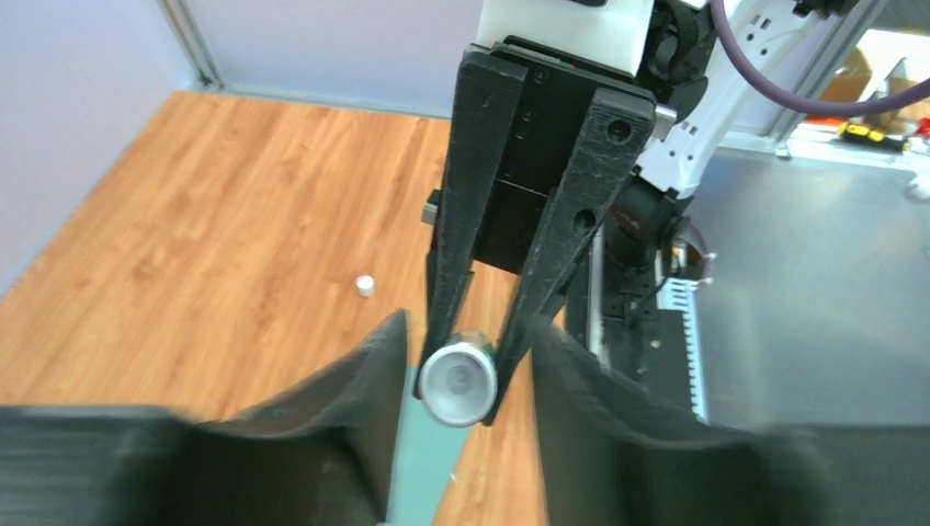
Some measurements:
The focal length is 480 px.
Operator: To grasp the small white cap @ <456, 375>, what opening width is needed? (in centimeters) Leave out the unit.
Robot: 1.9
Operator: I want to know how far the small white cap @ <456, 375> is from the camera. (in centimeters) Leave out the unit.
Robot: 11.9
